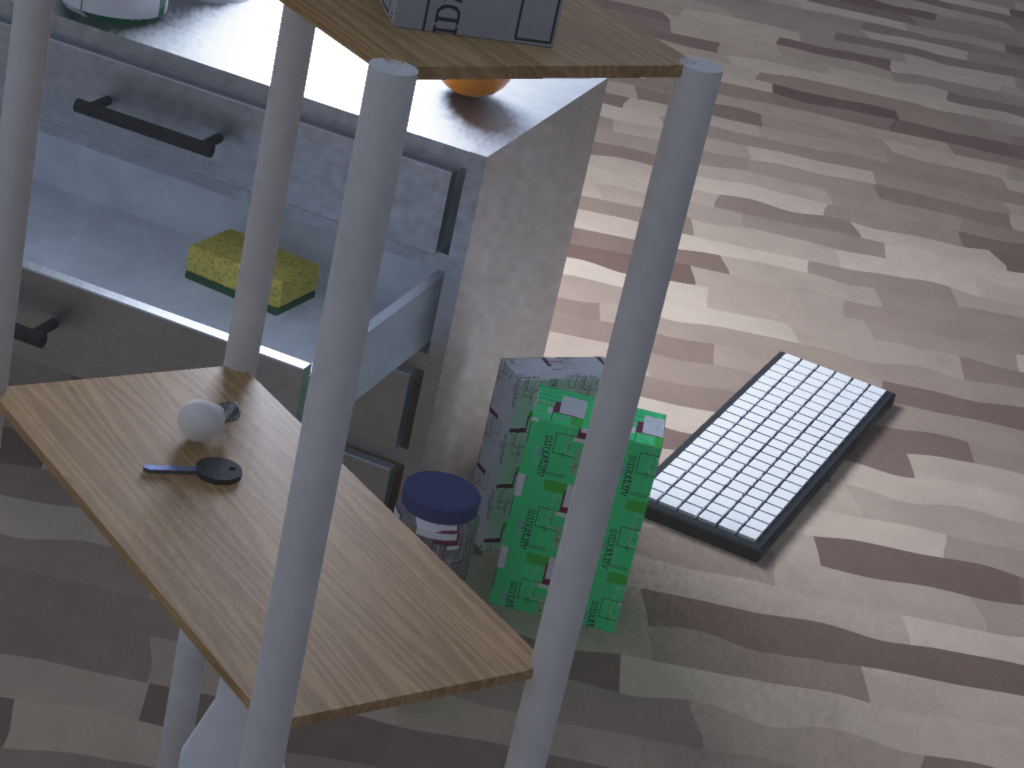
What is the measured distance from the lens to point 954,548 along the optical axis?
2.025 metres

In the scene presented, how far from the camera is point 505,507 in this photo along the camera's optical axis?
1829 mm

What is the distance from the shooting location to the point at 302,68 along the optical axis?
1243 millimetres

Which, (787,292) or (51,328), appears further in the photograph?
(787,292)

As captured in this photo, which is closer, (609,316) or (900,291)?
(609,316)

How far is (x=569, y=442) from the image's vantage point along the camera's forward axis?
1.702 m

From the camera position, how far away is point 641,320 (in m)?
1.007

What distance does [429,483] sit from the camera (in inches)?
66.26

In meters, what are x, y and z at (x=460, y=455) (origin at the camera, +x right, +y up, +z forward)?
(-0.043, -0.060, 1.859)

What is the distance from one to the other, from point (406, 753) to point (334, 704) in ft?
1.785

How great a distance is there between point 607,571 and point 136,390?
572 mm

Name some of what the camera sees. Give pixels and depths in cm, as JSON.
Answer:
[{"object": "key", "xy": [204, 470], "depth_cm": 119.6}, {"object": "bulb", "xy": [205, 418], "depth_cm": 121.8}]

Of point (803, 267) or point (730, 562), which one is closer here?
point (730, 562)

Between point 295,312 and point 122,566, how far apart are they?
9.35 inches

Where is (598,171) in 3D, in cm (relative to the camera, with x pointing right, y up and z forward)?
(10.7, 26.4, 275.8)

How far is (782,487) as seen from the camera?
6.647 feet

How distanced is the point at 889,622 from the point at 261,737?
3.211ft

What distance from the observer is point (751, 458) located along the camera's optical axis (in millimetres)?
2072
